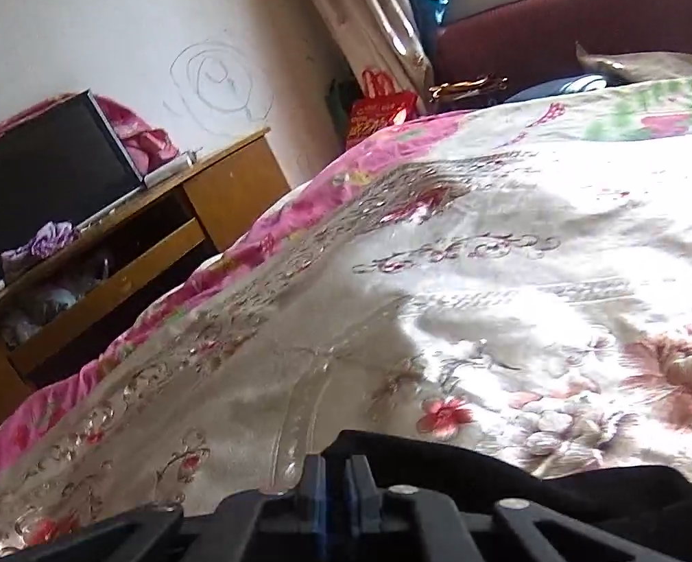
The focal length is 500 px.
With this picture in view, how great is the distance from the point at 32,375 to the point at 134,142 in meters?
0.947

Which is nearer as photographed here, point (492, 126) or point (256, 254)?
point (256, 254)

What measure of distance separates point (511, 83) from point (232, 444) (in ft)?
6.397

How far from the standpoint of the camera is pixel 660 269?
373 mm

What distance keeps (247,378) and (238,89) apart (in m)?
1.952

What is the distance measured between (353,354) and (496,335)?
119mm

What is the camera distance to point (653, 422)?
0.252m

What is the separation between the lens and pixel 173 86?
6.222 feet

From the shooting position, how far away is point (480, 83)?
1849 millimetres

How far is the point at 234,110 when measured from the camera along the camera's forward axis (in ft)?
6.928

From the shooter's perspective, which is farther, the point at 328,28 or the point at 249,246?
the point at 328,28

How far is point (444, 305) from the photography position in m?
0.439

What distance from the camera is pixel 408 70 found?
212.0cm

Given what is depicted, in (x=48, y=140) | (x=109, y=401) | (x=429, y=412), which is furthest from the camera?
(x=48, y=140)

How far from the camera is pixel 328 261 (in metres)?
0.605

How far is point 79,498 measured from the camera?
0.422 metres

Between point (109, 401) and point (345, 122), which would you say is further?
point (345, 122)

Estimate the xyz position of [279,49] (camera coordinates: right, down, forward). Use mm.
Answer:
(-307, -1129, 2295)

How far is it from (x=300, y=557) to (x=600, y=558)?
0.050 m

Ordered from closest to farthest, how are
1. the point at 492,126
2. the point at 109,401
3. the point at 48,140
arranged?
the point at 109,401
the point at 492,126
the point at 48,140

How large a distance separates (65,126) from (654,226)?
5.466ft

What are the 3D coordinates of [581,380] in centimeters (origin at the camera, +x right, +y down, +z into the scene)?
(15.5, 6.1, 30.7)

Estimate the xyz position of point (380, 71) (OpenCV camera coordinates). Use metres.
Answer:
(0.161, -0.965, 2.207)
